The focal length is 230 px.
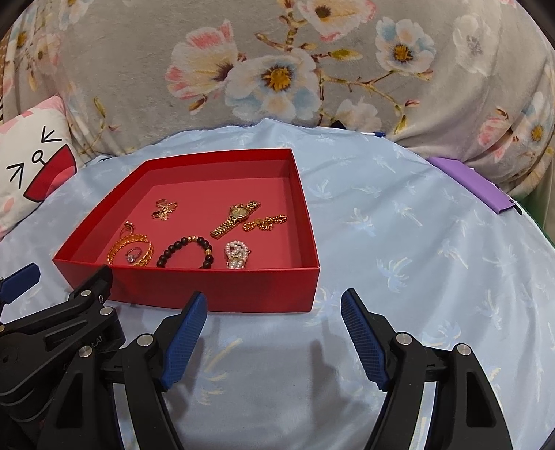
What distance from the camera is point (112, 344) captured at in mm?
74

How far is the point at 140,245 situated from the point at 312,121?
18.98 inches

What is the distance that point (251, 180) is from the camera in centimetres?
34.2

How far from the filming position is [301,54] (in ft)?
1.293

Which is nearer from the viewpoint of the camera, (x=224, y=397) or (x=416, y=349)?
(x=416, y=349)

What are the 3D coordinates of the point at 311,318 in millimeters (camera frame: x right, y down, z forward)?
(26, 70, 158)

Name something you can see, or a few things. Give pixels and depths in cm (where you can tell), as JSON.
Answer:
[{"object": "dark bead bracelet", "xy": [185, 251]}, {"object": "pearl bracelet", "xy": [237, 255]}, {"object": "shallow red box", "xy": [215, 291], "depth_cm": 14.1}, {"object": "gold watch", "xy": [236, 218], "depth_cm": 25.3}]

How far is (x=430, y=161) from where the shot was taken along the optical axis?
479mm

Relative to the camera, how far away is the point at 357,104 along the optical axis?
479 mm

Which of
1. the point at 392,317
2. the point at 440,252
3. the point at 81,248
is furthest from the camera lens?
the point at 440,252

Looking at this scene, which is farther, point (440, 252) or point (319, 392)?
point (440, 252)

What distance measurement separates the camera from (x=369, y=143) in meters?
0.428

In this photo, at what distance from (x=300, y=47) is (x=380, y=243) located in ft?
1.440

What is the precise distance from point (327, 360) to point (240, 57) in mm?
544

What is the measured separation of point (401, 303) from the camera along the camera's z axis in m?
0.164

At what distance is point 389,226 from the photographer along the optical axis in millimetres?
254

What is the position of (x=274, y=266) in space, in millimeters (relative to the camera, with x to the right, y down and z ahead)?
(-3, 38, 202)

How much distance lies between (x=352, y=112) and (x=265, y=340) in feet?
1.796
